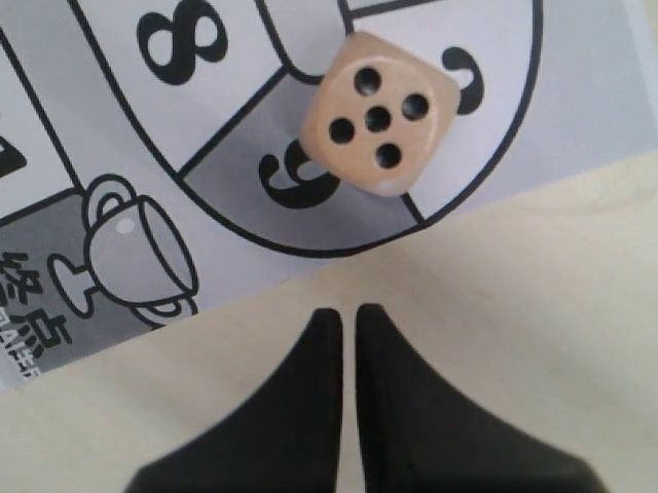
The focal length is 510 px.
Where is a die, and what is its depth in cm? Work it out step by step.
Location: (382, 110)
Edge pixels: (342, 179), (413, 55)
Size in the image = sqrt((413 - 342)^2 + (179 - 55)^2) = 143 px
True size: about 3.0 cm
Depth = focal length * true size / size in the image = 510 * 3.0 / 143 = 10.7 cm
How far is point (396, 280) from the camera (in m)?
0.148
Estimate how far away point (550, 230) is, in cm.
14.1
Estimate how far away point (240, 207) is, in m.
0.145
